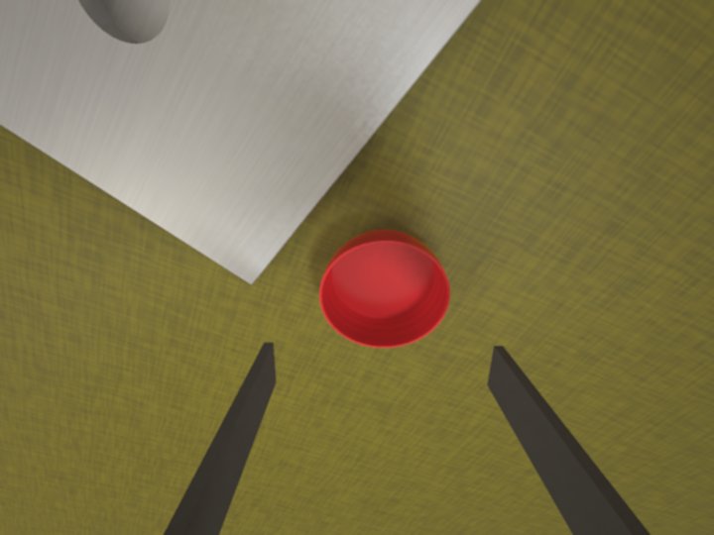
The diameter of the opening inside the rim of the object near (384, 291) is 0.056 m.
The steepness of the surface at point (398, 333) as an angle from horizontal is 83 degrees.
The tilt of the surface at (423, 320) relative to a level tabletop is 82 degrees.
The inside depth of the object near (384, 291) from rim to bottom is 0.018 m.
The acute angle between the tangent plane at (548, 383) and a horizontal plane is 0 degrees.
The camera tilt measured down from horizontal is 60 degrees.
